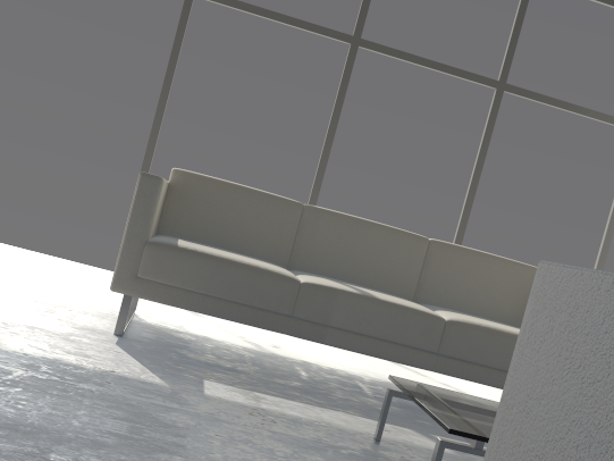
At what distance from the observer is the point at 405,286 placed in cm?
434

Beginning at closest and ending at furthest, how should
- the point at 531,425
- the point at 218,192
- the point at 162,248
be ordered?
the point at 531,425 → the point at 162,248 → the point at 218,192

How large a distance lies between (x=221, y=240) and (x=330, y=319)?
763 millimetres

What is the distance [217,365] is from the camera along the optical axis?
3.56 m

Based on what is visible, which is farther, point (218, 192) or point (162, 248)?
point (218, 192)

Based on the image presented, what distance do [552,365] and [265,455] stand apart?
3.32 feet

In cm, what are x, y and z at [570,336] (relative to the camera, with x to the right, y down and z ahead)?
(39, 16, 148)

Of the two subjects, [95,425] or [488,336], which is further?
[488,336]

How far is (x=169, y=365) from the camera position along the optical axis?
3.29 meters

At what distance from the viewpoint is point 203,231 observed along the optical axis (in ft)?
13.9

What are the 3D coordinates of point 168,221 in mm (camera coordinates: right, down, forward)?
(-573, -33, 4223)

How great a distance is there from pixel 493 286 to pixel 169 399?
2.04 metres

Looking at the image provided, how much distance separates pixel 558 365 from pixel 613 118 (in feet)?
17.3

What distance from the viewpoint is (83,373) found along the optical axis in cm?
279

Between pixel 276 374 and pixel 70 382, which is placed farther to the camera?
pixel 276 374

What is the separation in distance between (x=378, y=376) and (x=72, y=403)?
2.26 m

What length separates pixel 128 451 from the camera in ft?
6.83

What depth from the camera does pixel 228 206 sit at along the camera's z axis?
13.9 ft

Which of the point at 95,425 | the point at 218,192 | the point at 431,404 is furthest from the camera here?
the point at 218,192

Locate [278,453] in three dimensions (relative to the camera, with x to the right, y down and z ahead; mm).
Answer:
(-69, 541, 2414)

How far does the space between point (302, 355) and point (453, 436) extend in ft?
4.08

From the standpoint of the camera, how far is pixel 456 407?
265 cm

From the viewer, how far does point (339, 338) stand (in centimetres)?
371
